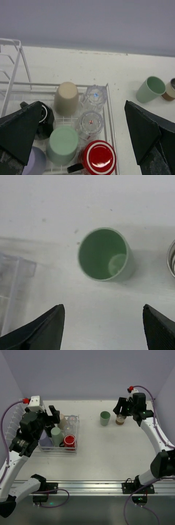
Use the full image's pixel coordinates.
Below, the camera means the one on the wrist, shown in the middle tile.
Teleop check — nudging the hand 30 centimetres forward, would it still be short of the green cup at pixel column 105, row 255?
No

